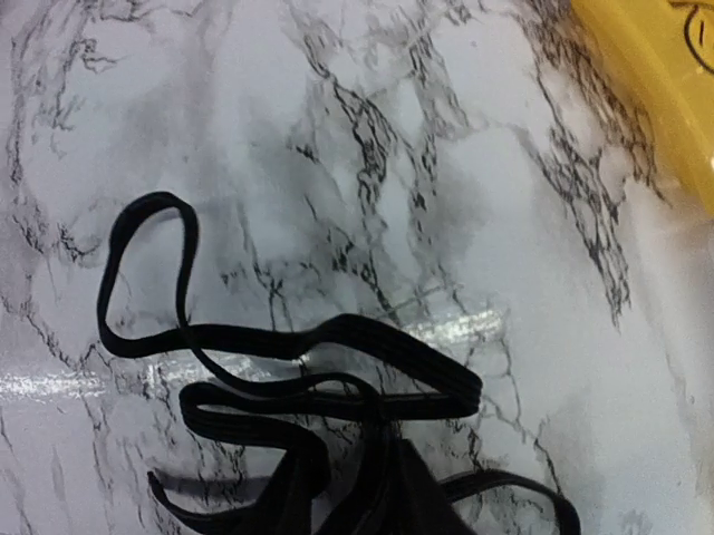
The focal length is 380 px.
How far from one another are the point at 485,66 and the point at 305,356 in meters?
0.115

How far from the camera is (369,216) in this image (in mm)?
109

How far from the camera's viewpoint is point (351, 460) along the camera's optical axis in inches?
3.80

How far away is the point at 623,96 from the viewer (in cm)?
12.1

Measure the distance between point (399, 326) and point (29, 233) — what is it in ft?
0.433

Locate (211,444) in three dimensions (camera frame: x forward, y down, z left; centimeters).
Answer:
(9.6, 5.1, 3.9)

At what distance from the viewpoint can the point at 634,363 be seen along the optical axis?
10.2 centimetres

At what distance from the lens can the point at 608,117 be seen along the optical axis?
118mm

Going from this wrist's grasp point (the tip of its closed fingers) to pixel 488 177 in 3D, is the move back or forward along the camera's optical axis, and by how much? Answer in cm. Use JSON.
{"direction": "forward", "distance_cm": 1.8}

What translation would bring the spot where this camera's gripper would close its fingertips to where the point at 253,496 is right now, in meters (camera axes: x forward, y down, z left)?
(0.000, 0.014, 0.028)

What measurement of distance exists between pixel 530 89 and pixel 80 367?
0.179 m

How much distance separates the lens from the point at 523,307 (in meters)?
0.105

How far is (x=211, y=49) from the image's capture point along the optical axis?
119 millimetres

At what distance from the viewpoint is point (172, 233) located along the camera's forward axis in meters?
0.106

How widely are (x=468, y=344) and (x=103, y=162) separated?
131 millimetres

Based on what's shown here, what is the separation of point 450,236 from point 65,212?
12.7cm

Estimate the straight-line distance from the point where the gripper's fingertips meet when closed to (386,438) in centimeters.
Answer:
1.1

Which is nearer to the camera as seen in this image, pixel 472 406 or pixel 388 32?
pixel 472 406

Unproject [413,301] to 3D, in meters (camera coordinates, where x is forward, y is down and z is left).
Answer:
(0.105, 0.010, -0.018)

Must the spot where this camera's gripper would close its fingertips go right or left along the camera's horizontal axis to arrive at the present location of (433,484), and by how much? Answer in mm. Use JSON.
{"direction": "right", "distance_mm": 17}

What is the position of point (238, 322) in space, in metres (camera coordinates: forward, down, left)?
(0.103, 0.016, 0.030)

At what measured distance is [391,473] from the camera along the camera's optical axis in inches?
3.66

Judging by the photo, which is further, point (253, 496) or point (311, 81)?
point (311, 81)
